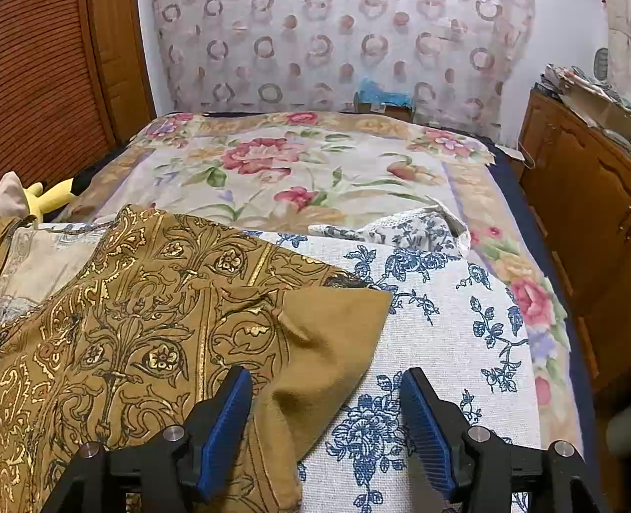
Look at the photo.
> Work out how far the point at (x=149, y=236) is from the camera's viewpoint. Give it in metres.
Close to 0.176 metres.
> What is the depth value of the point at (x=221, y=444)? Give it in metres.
0.071 metres or so.
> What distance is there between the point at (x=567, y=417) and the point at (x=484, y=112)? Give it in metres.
Looks like 1.620 metres.
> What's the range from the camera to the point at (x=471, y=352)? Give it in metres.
Maybe 0.128 metres.
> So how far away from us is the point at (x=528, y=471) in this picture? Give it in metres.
The camera is 0.051 metres from the point at (x=528, y=471).
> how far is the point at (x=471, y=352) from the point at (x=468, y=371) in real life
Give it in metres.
About 0.011 metres apart.
